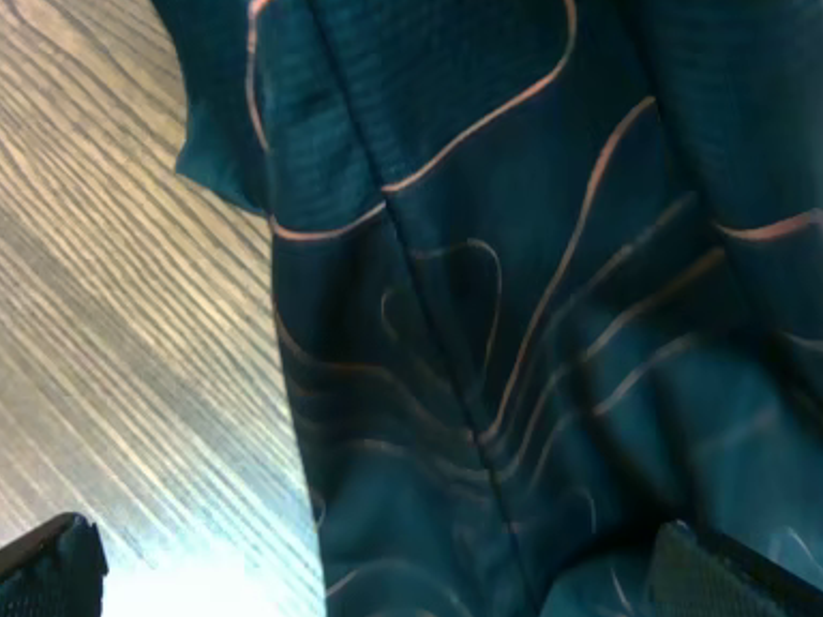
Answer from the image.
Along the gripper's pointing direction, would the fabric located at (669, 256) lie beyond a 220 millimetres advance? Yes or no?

No.

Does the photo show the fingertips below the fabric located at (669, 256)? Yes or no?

Yes.

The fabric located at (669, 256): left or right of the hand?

right

